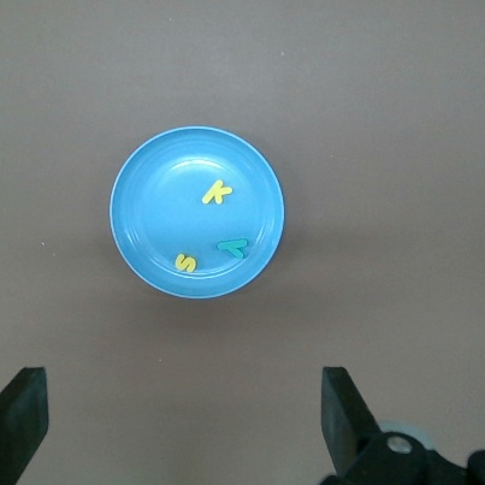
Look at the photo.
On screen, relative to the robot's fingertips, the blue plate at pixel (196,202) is higher.
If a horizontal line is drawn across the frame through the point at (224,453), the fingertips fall above it.
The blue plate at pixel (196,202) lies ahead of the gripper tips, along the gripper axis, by 38.5 cm.
